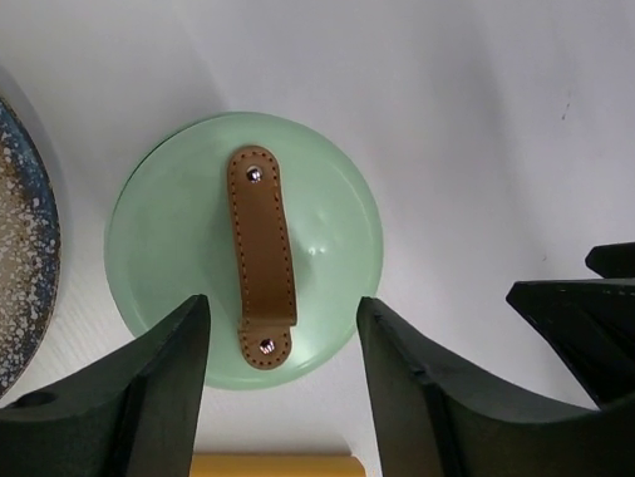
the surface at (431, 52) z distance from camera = 372 millimeters
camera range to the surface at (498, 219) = 415 millimeters
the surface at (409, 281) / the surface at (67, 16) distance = 301 millimeters
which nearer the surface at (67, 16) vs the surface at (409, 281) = The surface at (67, 16)
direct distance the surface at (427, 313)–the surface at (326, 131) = 170 millimeters
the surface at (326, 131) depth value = 354 millimeters
